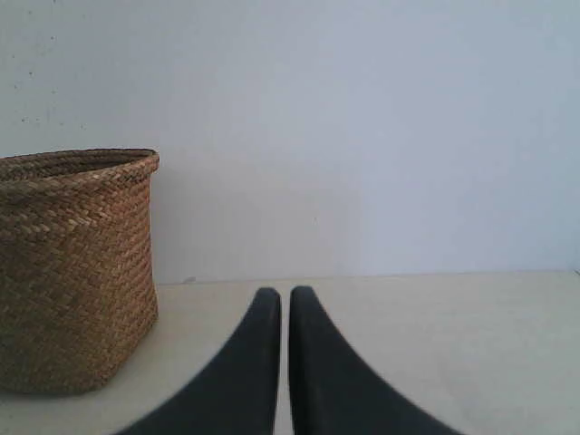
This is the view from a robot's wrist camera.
Give a pixel on the basket, and its distance along the optical axis in millimeters. (Use NOT_FOUND if it's out of view.)
x=73, y=266, 456 millimetres
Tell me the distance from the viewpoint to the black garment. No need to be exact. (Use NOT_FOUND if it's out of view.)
NOT_FOUND
